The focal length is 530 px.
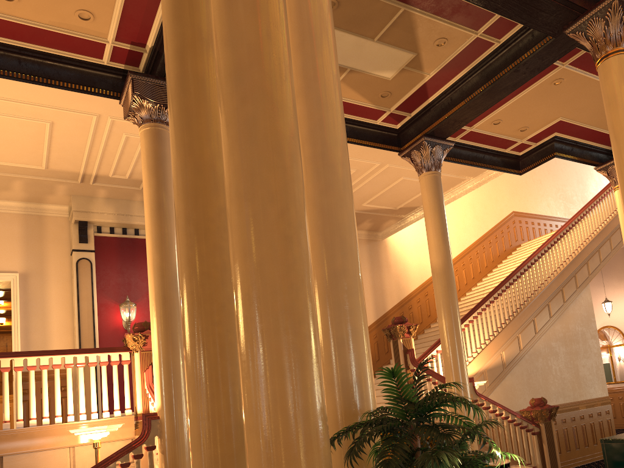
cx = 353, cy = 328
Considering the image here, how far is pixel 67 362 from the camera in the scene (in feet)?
21.1

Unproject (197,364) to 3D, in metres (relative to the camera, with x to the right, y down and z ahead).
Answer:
(-0.82, 0.19, 2.80)

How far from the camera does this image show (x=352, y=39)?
6336 millimetres

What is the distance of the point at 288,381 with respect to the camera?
82.2 inches

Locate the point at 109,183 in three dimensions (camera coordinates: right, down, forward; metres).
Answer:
(-4.42, -2.61, 9.50)

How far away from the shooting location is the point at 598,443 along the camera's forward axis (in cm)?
1170

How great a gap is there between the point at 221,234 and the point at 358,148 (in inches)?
276

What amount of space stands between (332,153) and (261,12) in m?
1.17

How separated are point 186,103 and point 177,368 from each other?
11.2ft

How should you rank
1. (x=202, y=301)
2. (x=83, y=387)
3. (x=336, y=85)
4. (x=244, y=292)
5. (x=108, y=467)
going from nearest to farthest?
(x=244, y=292)
(x=202, y=301)
(x=336, y=85)
(x=108, y=467)
(x=83, y=387)

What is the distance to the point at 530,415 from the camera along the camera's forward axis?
8.99 m

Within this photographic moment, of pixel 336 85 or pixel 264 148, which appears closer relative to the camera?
pixel 264 148

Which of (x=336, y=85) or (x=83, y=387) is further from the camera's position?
(x=83, y=387)

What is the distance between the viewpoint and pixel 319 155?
3417 mm

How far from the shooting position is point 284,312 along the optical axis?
2127 mm

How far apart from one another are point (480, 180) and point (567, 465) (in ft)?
20.6

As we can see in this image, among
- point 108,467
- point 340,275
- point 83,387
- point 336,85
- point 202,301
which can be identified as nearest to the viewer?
point 202,301

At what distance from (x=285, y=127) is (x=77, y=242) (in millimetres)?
9145

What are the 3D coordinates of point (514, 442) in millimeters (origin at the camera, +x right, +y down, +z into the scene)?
(2621, 1834, 8546)

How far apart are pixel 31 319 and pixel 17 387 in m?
4.11

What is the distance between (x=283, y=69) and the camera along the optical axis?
2.34 metres

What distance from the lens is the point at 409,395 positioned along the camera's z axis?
275cm

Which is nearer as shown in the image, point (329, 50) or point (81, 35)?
point (329, 50)
